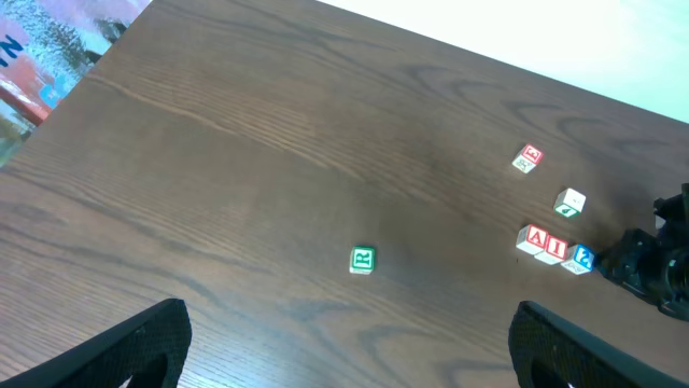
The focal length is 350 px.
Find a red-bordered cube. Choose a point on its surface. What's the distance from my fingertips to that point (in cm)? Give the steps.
Where the fingertips would meet: at (343, 318), depth ≈ 9.5 cm
Red-bordered cube: at (553, 254), depth ≈ 49.7 cm
Forward = object depth - fingertip depth = 49.7 - 9.5 = 40.2 cm
Right of the fingertips ≈ 29.7 cm
Down from the fingertips ≈ 5.3 cm
Straight-line distance = √(forward² + right² + down²) = √(40.2² + 29.7² + 5.3²) = 50.3 cm
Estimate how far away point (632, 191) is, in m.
0.58
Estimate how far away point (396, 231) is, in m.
0.53
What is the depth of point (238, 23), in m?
0.67
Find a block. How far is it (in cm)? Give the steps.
Position in the image: (532, 237)
Edges: (526, 252), (537, 228)
Size in pixels = √((537 - 526)² + (252 - 228)²) = 26 px
True size ≈ 4.0 cm
Distance = focal length × true size / size in pixels = 350 × 4.0 / 26 = 53.8 cm
